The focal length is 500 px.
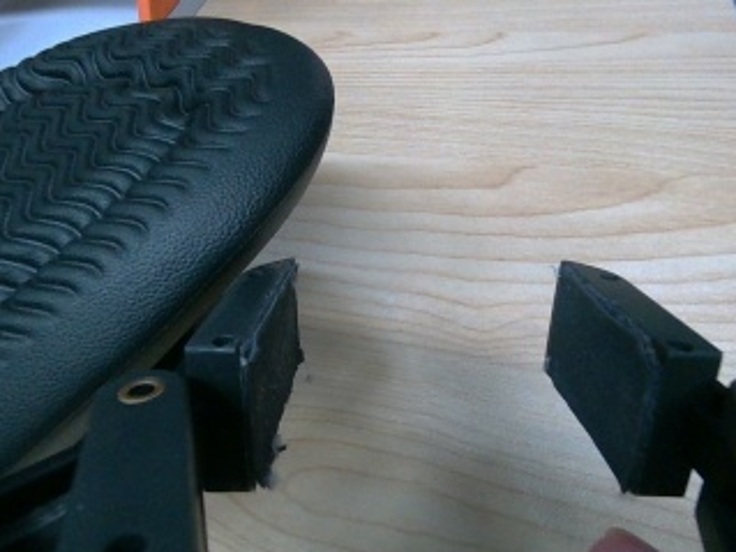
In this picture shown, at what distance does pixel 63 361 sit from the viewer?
0.234 ft

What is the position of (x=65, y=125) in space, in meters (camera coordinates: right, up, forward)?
(-0.069, 0.034, 0.115)

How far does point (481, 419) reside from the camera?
14.0 centimetres

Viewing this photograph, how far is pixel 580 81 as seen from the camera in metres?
0.23

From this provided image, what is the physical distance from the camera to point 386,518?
128 millimetres

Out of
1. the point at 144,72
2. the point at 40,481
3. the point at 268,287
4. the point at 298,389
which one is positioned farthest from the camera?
the point at 298,389

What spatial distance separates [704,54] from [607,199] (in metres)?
0.11

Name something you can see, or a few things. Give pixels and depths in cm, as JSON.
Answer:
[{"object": "ribbed sole", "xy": [61, 174], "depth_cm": 10.4}]

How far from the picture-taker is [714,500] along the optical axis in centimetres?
6.5

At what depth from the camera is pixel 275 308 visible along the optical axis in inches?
3.21

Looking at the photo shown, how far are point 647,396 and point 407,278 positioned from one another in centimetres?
10.7

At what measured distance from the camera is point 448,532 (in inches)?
4.91

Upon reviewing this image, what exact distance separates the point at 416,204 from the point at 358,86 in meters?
0.08

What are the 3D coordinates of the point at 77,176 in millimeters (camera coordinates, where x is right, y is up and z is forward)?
(-59, 20, 103)

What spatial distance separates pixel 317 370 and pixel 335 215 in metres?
0.06

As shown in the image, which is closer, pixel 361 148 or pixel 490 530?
pixel 490 530

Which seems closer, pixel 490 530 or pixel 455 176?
pixel 490 530

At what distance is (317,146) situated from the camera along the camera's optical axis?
10.9 centimetres
